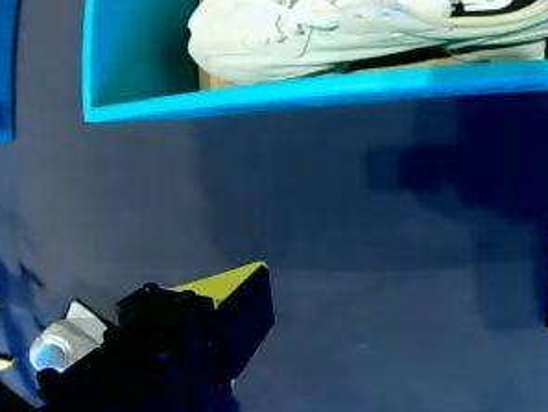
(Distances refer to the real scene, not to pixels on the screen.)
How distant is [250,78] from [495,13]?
0.174 m

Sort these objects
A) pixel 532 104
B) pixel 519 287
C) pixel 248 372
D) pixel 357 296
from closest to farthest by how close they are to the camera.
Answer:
pixel 532 104
pixel 519 287
pixel 357 296
pixel 248 372

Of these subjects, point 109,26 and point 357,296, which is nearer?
point 109,26

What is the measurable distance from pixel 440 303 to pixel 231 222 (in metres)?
0.204

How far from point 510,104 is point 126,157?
1.275 feet

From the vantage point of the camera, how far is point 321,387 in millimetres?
388

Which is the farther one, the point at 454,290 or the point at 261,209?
the point at 261,209

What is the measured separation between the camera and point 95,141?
437 millimetres

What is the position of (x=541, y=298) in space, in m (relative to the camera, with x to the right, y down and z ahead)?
(0.222, 0.093, 0.275)

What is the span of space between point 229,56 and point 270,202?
5.48 inches

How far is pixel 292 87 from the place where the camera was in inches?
6.88

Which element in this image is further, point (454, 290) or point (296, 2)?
point (454, 290)

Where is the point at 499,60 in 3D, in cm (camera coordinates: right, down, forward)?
(12.9, -8.4, 18.6)

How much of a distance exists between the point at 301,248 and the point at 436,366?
0.171 meters

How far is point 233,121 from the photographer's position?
34.9cm

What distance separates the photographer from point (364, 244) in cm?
32.6

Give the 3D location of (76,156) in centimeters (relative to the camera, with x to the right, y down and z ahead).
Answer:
(-26.3, -4.8, 45.9)

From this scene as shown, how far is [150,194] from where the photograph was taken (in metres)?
0.413

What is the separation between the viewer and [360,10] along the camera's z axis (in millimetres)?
179

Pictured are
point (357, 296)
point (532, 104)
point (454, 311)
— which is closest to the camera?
point (532, 104)

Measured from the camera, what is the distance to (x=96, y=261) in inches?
19.11

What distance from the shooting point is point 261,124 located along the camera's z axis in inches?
13.31

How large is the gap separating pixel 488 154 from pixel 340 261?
0.157 meters
